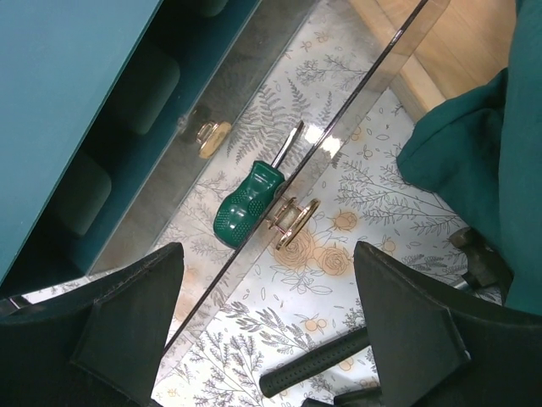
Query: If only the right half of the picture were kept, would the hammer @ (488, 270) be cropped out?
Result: no
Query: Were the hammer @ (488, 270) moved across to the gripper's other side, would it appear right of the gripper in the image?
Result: no
